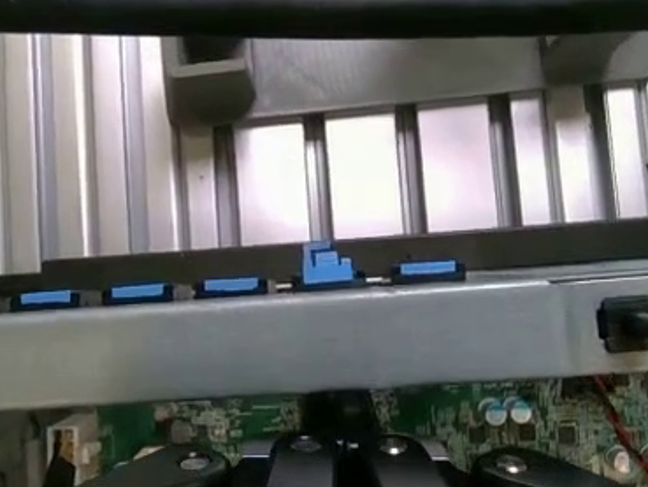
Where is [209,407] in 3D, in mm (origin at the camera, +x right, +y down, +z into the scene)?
(-45, 64, 272)

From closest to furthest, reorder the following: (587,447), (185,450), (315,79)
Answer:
(185,450) < (587,447) < (315,79)

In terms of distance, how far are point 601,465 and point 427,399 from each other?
0.068m

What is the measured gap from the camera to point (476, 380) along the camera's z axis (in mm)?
121

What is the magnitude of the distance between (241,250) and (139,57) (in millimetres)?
97

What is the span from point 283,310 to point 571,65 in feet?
0.691

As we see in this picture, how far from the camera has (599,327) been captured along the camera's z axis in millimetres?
121

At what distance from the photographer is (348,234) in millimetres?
293

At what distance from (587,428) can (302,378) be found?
18.7 cm

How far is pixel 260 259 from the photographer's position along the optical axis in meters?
0.278

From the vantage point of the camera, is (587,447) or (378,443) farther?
(587,447)

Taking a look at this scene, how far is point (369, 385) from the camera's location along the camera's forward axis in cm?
12.0

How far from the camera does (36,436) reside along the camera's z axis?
259 mm

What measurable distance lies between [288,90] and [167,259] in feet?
0.285

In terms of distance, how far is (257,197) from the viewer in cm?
29.3

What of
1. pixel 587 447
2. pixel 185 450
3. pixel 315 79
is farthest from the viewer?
pixel 315 79

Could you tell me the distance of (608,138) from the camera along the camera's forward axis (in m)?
0.297

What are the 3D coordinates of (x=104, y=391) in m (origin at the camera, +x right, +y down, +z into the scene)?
(-0.038, 0.026, 0.120)

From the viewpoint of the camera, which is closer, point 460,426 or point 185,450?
point 185,450

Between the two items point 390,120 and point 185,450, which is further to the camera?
point 390,120

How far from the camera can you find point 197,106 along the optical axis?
282 mm

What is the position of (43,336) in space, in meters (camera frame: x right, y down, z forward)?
(-0.050, 0.016, 0.120)
